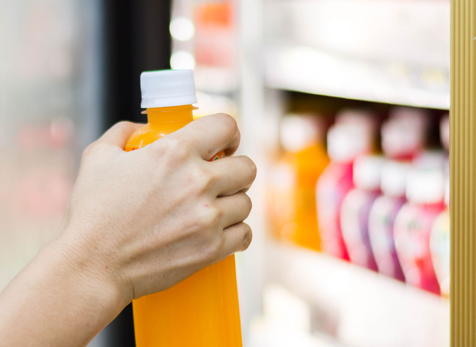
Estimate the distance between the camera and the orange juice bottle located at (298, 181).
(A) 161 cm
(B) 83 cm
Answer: B
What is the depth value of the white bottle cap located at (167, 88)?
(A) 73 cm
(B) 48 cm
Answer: B
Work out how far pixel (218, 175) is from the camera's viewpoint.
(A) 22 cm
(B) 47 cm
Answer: B
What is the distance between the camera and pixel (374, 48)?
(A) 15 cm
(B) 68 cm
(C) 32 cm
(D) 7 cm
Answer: B
